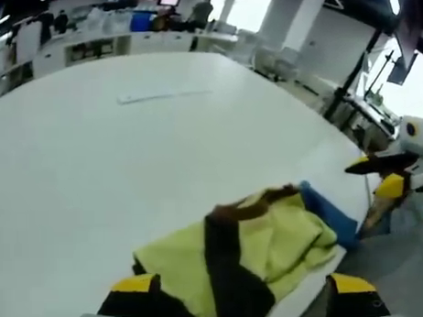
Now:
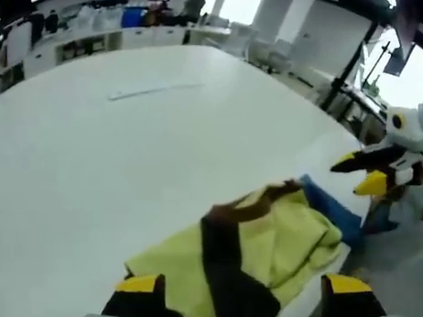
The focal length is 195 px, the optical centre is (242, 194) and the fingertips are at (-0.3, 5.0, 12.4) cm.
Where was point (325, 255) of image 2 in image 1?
[320, 255]
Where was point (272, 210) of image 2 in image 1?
[269, 211]
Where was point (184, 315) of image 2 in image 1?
[185, 303]
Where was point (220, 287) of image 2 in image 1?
[219, 278]
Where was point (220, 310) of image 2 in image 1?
[218, 299]
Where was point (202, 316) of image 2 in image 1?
[202, 304]
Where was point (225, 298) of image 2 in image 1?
[224, 289]
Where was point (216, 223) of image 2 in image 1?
[219, 221]
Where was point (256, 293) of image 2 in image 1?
[253, 286]
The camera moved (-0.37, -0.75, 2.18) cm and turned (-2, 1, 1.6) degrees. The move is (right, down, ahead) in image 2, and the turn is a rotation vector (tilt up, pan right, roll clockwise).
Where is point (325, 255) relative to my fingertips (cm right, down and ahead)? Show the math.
In image 1: (320, 255)
Lens distortion: large, but it mostly cancels out here
With the camera's turn undone = (320, 255) rotated by (2, -1, -1.6) degrees = (317, 245)
Disparity in y = 245 - 255 = -10 px
Pixels from centre = 245 - 194 = 51 px
Depth = (focal length * move down - pixels from centre * move ahead) / disparity = (195 * (-0.75) - 51 * 2.18) / (-10) = (-146.25 - 111.18) / (-10) = -257.43 / (-10) = 25.7 cm
Right of the camera ~ 12.2 cm
Down from the camera ~ 8.9 cm
Offset = (right, down, depth) - fingertips = (12.2, 8.9, 25.7) - (-0.3, 5.0, 12.4) = (12.5, 3.9, 13.3) cm
Between the fingers? no
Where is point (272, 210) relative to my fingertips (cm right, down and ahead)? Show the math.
In image 1: (269, 211)
Lens distortion: small
With the camera's turn undone = (269, 211) rotated by (2, -1, -1.6) degrees = (266, 203)
Disparity in y = 203 - 210 = -7 px, too small to triangulate
Estimated depth ~ 26.3 cm
Right of the camera = (x - centre x) * depth / focal length = (272 - 242) * 26.3 / 195 = 4.0 cm
Down from the camera = (y - centre y) * depth / focal length = (210 - 194) * 26.3 / 195 = 2.2 cm
Offset = (right, down, depth) - fingertips = (4.0, 2.2, 26.3) - (-0.3, 5.0, 12.4) = (4.3, -2.8, 13.9) cm
Between the fingers? no
